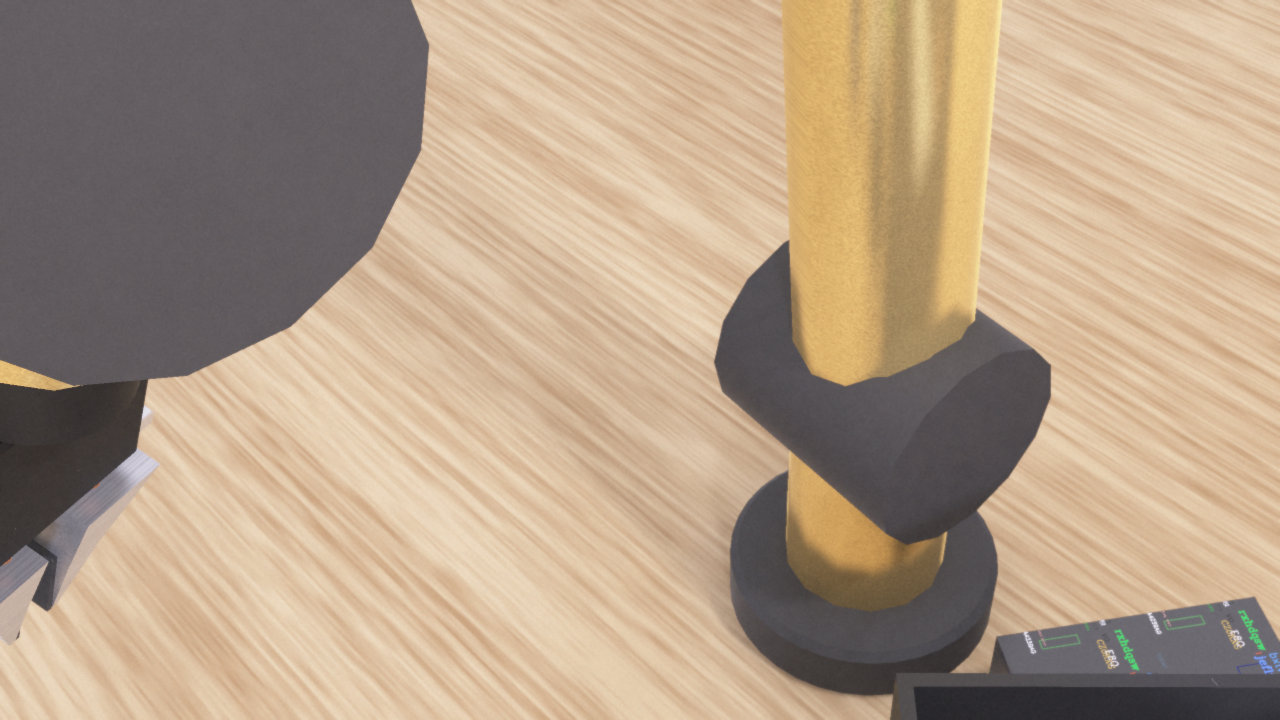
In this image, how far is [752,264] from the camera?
1.021m

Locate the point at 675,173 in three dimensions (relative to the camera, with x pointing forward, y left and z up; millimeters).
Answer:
(1095, -25, 131)

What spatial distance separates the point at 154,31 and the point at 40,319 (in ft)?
0.191

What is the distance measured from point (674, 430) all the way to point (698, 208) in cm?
21.0

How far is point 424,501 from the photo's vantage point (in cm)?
88.2

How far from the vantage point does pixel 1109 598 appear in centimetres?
81.6

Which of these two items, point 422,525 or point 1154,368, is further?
point 1154,368

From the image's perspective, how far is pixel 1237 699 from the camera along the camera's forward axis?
0.581 meters

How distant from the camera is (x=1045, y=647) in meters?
0.715

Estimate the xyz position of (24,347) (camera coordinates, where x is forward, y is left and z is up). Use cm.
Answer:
(28.5, 11.3, 0.2)

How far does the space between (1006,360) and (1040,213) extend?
0.416m

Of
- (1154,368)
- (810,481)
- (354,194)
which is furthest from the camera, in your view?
(1154,368)

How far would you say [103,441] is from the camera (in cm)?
42.6

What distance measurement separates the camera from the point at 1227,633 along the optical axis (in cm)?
71.7

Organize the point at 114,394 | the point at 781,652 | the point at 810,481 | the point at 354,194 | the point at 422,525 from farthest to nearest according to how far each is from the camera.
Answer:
the point at 422,525
the point at 781,652
the point at 810,481
the point at 114,394
the point at 354,194

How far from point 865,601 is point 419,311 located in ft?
1.227

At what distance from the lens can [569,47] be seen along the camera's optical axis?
1.217 m

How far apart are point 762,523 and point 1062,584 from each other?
163mm

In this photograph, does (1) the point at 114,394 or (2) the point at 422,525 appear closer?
(1) the point at 114,394

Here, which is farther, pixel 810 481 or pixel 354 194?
pixel 810 481

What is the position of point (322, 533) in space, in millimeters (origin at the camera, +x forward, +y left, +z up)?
(868, 177, -97)

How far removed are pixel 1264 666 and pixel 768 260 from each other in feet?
0.949

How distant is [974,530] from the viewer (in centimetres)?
80.7
